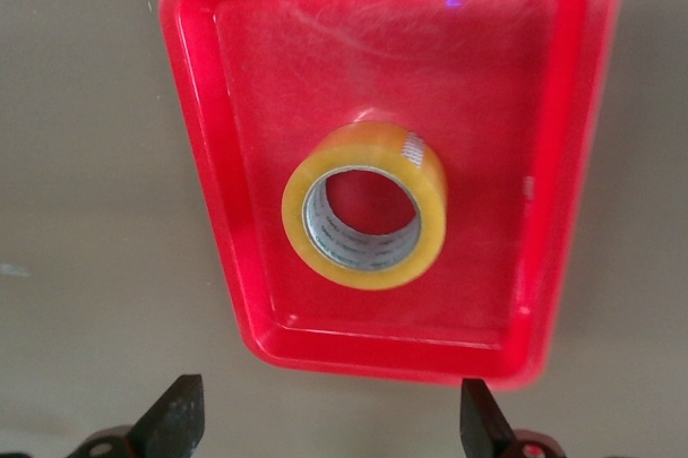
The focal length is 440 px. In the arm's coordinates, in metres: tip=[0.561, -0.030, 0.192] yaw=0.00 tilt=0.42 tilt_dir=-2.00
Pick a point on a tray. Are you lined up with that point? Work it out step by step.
Tray: pixel (487, 92)
Where the gripper would land: (394, 186)
Error right in the image ≈ 0.060 m
Error up in the image ≈ 0.073 m
Image right, in the arm's axes = (cos(yaw), sin(yaw)) = (cos(0.00), sin(0.00)) = (1.000, 0.000)
Image up, in the arm's axes = (-sin(yaw), cos(yaw)) = (0.000, 1.000)
Move = error right · image right + error up · image up = 0.060 · (1.000, 0.000) + 0.073 · (0.000, 1.000) = (0.060, 0.073) m
Target = tip + move = (0.561, -0.030) + (0.060, 0.073) = (0.621, 0.043) m
Distance to move = √(0.060² + 0.073²) = 0.094 m
Lined up (within 0.02 m)? 0.094 ≥ 0.02, so no
